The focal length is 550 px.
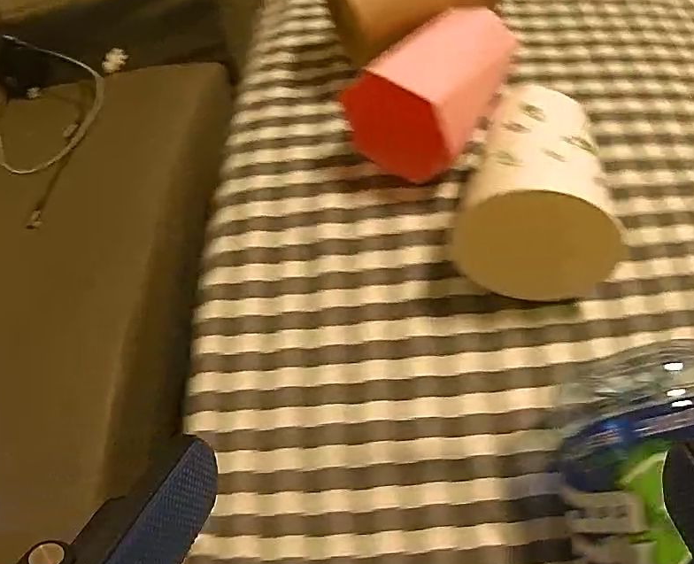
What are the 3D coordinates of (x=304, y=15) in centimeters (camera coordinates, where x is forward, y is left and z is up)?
(37.7, 3.8, 19.9)

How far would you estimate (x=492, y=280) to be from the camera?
0.756ft

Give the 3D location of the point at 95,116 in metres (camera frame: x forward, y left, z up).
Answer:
(0.708, 0.373, 0.235)

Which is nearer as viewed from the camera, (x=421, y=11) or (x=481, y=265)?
(x=481, y=265)

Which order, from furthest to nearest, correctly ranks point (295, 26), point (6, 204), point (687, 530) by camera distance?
point (6, 204), point (295, 26), point (687, 530)

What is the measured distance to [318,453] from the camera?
0.220 metres

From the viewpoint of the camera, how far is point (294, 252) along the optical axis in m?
0.273

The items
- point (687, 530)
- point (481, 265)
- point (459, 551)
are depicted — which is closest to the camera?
point (687, 530)

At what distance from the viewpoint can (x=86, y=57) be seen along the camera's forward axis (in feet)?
2.495

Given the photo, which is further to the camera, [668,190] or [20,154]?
[20,154]

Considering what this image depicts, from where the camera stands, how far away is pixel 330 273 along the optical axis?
0.860 feet

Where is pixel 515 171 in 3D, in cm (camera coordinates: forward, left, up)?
(19.5, -6.3, 4.2)

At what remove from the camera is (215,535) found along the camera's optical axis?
0.210 meters

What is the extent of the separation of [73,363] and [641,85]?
565mm

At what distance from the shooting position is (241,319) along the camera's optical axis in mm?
260

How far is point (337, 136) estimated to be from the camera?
306 mm

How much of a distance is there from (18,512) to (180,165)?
441 millimetres

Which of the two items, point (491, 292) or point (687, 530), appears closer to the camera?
point (687, 530)

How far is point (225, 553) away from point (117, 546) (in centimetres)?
15.0

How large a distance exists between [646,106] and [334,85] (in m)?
0.195

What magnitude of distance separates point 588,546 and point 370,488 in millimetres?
92

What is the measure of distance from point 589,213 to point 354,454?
0.437ft

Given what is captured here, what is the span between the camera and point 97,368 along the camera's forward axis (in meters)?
0.512
